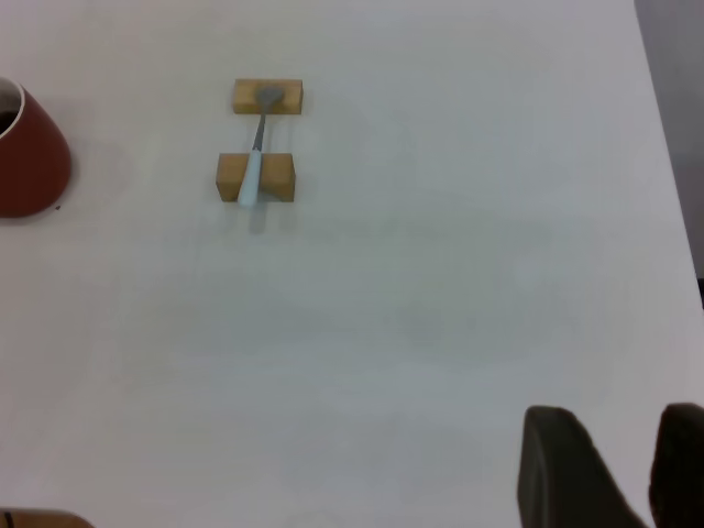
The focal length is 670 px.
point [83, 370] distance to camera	496 mm
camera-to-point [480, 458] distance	460 mm
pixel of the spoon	[255, 154]
